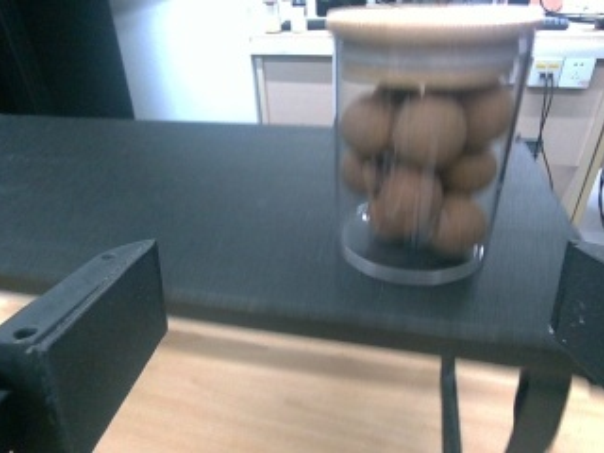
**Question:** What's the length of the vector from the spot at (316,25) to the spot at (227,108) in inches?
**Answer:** 18.4

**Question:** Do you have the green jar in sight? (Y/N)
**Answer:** N

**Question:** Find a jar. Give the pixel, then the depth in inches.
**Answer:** (427,142), 5.4 in

